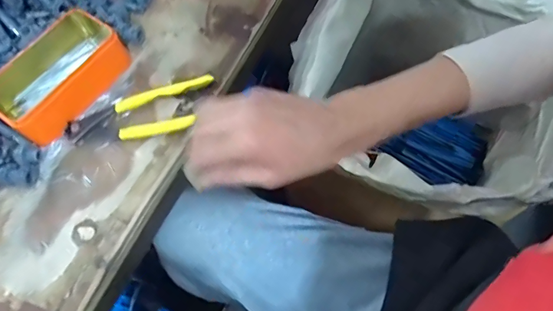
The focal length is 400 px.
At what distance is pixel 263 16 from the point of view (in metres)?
0.482

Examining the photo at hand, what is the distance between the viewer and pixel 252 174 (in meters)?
0.320

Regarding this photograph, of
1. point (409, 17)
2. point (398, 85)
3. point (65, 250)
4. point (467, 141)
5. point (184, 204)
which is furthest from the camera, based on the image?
point (467, 141)

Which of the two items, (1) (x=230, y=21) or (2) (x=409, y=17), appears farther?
(2) (x=409, y=17)

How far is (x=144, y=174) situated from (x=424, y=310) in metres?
0.344

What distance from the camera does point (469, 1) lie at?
55.5 cm

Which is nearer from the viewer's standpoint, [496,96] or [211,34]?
[496,96]

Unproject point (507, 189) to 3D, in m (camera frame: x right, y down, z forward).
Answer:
(0.392, 0.058, 0.678)

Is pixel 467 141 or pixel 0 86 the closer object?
pixel 0 86

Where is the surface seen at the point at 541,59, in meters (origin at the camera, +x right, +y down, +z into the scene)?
(0.225, -0.082, 0.341)

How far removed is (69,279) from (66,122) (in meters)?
0.171

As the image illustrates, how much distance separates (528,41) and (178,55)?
0.354 metres

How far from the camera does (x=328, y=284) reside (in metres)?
0.429

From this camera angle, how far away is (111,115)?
436 mm

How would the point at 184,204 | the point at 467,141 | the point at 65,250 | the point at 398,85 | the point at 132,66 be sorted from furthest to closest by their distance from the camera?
the point at 467,141 > the point at 132,66 > the point at 184,204 > the point at 65,250 > the point at 398,85

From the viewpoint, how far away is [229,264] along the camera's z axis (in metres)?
0.431

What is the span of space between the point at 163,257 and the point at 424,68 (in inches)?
13.23

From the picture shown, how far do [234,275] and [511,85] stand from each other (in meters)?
0.330

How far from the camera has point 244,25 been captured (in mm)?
479

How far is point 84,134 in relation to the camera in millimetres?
433

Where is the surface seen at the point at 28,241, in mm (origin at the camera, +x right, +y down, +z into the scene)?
(-240, 84, 388)

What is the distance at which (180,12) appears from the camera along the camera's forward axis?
0.499 meters

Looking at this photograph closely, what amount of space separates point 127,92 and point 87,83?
0.043 metres
